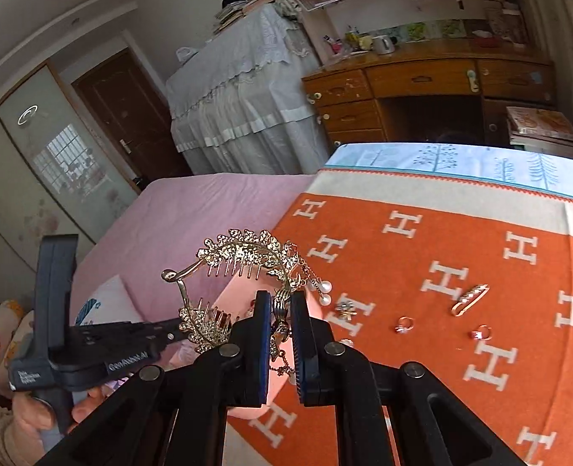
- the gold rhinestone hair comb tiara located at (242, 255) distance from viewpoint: 14.3 cm
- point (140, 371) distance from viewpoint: 6.3 cm
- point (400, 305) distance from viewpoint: 26.0 cm
